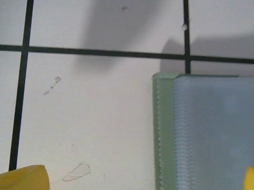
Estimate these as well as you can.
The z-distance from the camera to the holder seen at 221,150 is 119 mm.
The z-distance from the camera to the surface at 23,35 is 136 mm.
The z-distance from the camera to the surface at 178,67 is 138 mm.
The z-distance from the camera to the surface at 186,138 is 120 mm.
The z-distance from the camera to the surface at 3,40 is 135 mm.
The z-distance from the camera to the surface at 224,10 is 148 mm.
